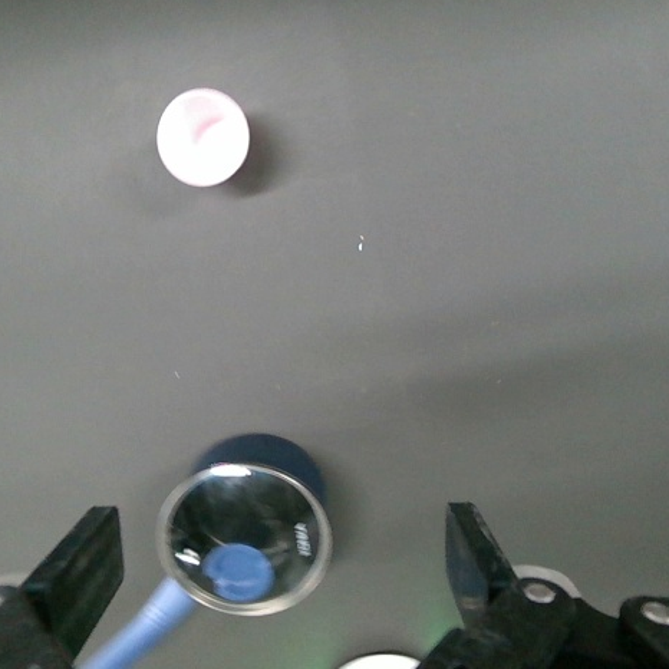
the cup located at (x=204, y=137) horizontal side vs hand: left
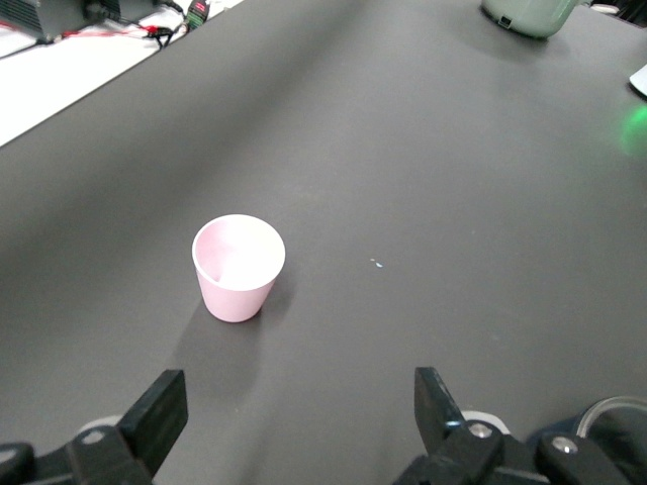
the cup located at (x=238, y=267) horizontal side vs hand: left
